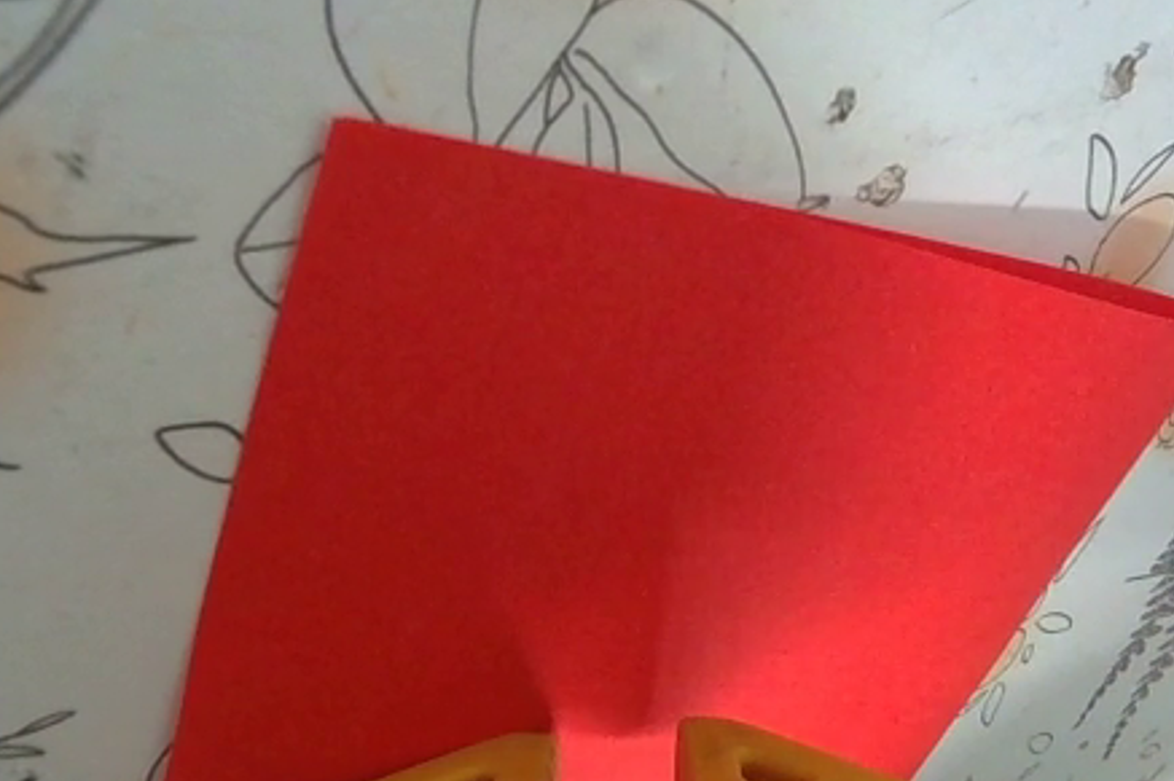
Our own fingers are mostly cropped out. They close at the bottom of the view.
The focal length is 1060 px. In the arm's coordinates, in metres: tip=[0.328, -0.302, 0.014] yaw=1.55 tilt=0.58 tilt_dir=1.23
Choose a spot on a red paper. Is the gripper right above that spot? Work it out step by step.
Red paper: pixel (619, 454)
Spot straight below the gripper: (598, 753)
Offset right in the image ≈ 0.002 m
Offset up in the image ≈ 0.034 m
Image right, in the arm's axes = (cos(yaw), sin(yaw)) = (cos(1.55), sin(1.55)) = (0.021, 1.000)
Image up, in the arm's axes = (-sin(yaw), cos(yaw)) = (-1.000, 0.021)
Move = offset right × image right + offset up × image up = 0.002 × (0.021, 1.000) + 0.034 × (-1.000, 0.021) = (-0.034, 0.003) m
New position = tip + move = (0.328, -0.302) + (-0.034, 0.003) = (0.294, -0.299) m
Distance to move = √((-0.034)² + 0.003²) = 0.034 m
Lined up (within 0.02 m)? 0.034 ≥ 0.02, so no
